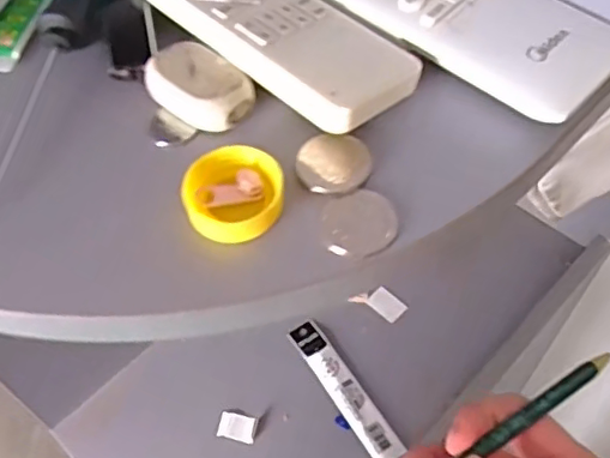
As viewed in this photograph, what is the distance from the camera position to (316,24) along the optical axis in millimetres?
236

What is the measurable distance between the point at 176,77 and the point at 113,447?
1.629 feet

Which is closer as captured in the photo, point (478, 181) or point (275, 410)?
point (478, 181)

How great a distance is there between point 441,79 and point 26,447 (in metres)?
1.390

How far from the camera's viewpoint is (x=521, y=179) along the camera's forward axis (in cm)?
22.7

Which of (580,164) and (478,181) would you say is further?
(580,164)

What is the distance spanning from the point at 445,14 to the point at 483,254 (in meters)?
0.499

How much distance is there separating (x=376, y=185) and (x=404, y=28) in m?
0.060

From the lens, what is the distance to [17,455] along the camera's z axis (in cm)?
137.3

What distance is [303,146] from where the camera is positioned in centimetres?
22.5

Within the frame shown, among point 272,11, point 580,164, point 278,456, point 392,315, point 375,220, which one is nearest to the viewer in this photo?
point 375,220

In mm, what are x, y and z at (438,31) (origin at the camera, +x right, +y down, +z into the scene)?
(46, -68, 234)

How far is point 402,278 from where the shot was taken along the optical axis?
0.724m

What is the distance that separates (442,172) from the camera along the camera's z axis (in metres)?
0.222

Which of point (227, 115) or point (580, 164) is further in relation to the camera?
point (580, 164)

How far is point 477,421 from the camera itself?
0.991 ft

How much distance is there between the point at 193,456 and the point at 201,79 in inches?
19.10

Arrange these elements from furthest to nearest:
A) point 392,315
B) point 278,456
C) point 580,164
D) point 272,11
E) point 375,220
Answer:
point 392,315 > point 278,456 > point 580,164 > point 272,11 > point 375,220

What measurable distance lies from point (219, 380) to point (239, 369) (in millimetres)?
21

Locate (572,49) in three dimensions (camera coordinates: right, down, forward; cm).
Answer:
(8.8, -5.9, 22.6)

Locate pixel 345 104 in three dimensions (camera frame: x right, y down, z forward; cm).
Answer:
(1.3, -3.9, 21.1)

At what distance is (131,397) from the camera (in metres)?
0.654

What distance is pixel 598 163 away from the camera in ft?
1.363
